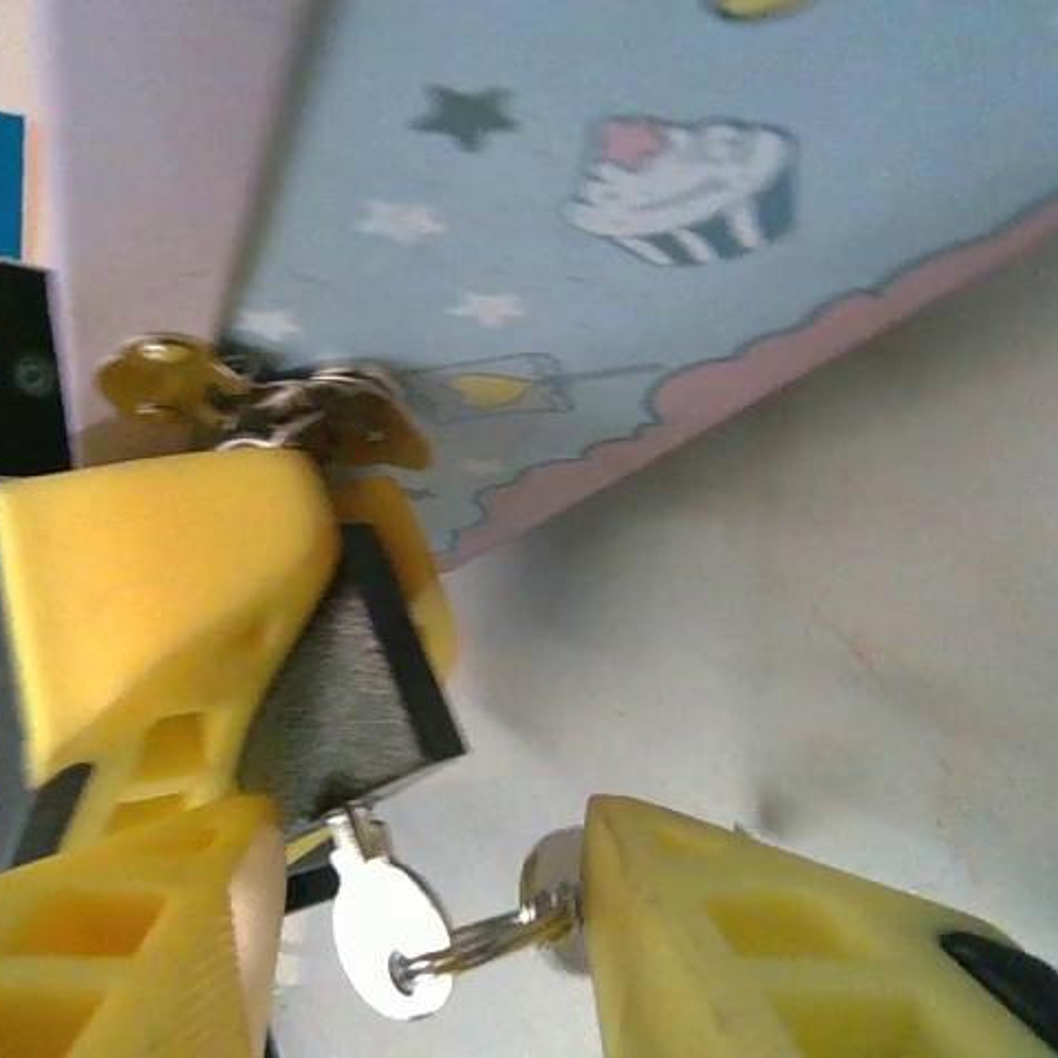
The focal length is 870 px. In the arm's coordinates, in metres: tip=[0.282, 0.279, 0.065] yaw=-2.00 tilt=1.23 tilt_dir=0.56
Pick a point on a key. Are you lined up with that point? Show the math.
Key: pixel (389, 920)
Where the gripper would land if lowered straight down: (433, 839)
Error right in the image ≈ 0.001 m
Error up in the image ≈ -0.007 m
Image right, in the arm's axes = (cos(yaw), sin(yaw)) = (cos(-2.00), sin(-2.00)) = (-0.416, -0.909)
Image up, in the arm's axes = (-sin(yaw), cos(yaw)) = (0.909, -0.416)
Move = error right × image right + error up × image up = 0.001 × (-0.416, -0.909) + (-0.007) × (0.909, -0.416) = (-0.007, 0.002) m
Goal = tip + move = (0.282, 0.279) + (-0.007, 0.002) = (0.275, 0.281) m
Distance to move = √((-0.007)² + 0.002²) = 0.007 m
Lined up (within 0.02 m)? 0.007 < 0.02, so yes
